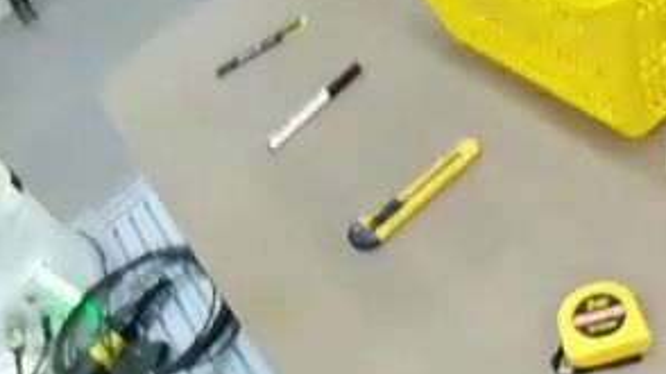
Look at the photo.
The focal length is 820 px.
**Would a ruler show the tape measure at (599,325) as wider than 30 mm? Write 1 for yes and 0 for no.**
1

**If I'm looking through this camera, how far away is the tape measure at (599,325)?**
55.9 cm

